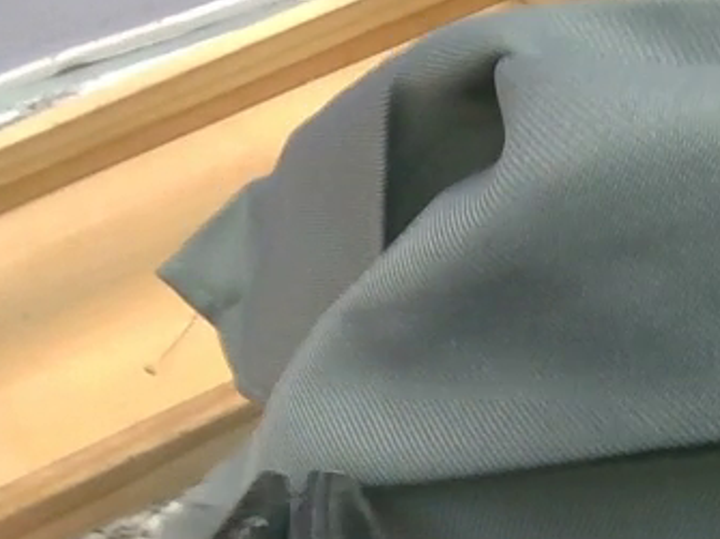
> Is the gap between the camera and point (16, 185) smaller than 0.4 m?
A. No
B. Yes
A. No
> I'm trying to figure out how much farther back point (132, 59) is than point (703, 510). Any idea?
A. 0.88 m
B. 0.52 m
B. 0.52 m
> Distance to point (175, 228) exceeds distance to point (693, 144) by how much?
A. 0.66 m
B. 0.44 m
B. 0.44 m
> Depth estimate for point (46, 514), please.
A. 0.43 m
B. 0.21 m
A. 0.43 m
